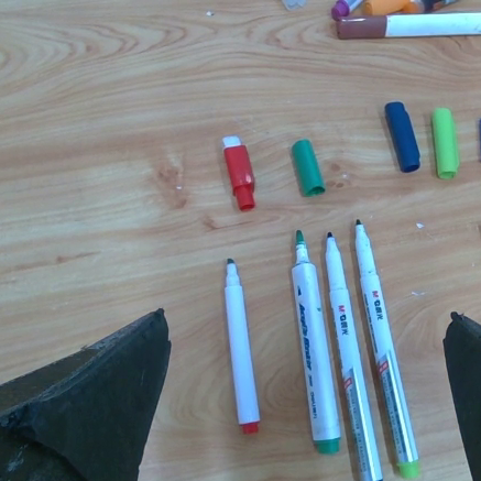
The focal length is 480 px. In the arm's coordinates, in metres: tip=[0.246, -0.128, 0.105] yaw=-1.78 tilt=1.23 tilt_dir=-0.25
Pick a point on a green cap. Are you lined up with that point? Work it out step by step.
Green cap: at (302, 151)
Going straight down, the gripper lands at: (286, 366)
Offset right in the picture ≈ 0.005 m
Offset up in the picture ≈ 0.117 m
Picture right, in the arm's axes = (cos(yaw), sin(yaw)) = (cos(-1.78), sin(-1.78)) = (-0.208, -0.978)
Picture up, in the arm's axes = (-sin(yaw), cos(yaw)) = (0.978, -0.208)
Move = offset right × picture right + offset up × picture up = 0.005 × (-0.208, -0.978) + 0.117 × (0.978, -0.208) = (0.113, -0.029) m
Target = tip + move = (0.246, -0.128) + (0.113, -0.029) = (0.359, -0.157) m
Length of the move = √(0.113² + (-0.029)²) = 0.117 m
Lined up (within 0.02 m)? 0.117 ≥ 0.02, so no
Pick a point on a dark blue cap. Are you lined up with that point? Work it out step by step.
Dark blue cap: at (395, 115)
Going straight down, the gripper lands at: (286, 366)
Offset right in the picture ≈ 0.059 m
Offset up in the picture ≈ 0.144 m
Picture right, in the arm's axes = (cos(yaw), sin(yaw)) = (cos(-1.78), sin(-1.78)) = (-0.208, -0.978)
Picture up, in the arm's axes = (-sin(yaw), cos(yaw)) = (0.978, -0.208)
Move = offset right × picture right + offset up × picture up = 0.059 × (-0.208, -0.978) + 0.144 × (0.978, -0.208) = (0.129, -0.088) m
Target = tip + move = (0.246, -0.128) + (0.129, -0.088) = (0.375, -0.216) m
Length of the move = √(0.129² + (-0.088)²) = 0.156 m
Lined up (within 0.02 m)? 0.156 ≥ 0.02, so no
